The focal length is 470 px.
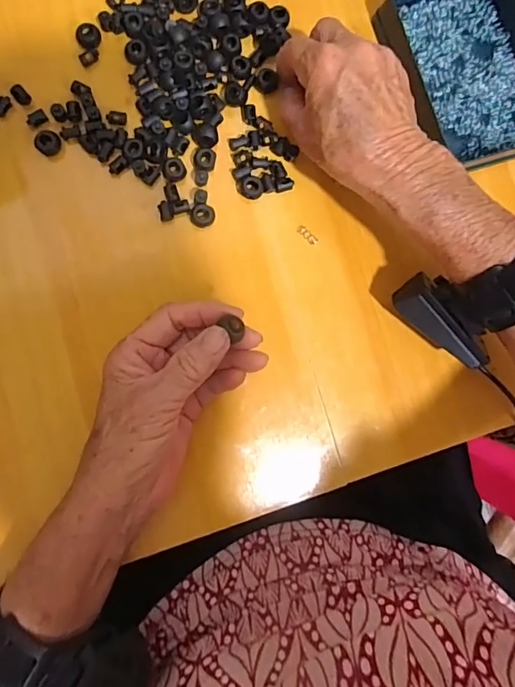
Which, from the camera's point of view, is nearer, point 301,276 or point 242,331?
point 242,331

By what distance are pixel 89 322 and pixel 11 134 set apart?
0.492 feet

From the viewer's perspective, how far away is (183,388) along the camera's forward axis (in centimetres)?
27.3

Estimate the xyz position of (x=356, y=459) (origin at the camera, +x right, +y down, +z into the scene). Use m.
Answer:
(0.070, 0.077, 0.360)

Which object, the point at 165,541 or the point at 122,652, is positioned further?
the point at 165,541

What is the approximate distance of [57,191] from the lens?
1.048ft

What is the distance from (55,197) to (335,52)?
0.21 metres

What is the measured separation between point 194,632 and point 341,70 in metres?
0.37

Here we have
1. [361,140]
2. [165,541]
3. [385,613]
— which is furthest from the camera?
[165,541]

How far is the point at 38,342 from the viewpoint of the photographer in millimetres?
320

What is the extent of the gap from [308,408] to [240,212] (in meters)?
0.15

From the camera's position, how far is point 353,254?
14.02 inches

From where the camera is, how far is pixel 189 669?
1.005 feet

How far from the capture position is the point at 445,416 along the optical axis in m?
0.37

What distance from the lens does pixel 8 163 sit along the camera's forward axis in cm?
31.5

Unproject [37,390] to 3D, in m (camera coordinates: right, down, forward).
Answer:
(-0.150, 0.027, 0.321)

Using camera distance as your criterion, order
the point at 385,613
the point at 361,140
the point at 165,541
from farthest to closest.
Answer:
the point at 165,541 → the point at 385,613 → the point at 361,140

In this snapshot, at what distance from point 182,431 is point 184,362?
0.06 m

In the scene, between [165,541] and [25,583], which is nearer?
[25,583]

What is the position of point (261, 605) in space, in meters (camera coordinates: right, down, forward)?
(0.001, 0.164, 0.339)

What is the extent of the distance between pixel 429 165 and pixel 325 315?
128 millimetres

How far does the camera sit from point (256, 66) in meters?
0.34

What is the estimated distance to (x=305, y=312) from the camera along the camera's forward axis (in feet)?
1.15
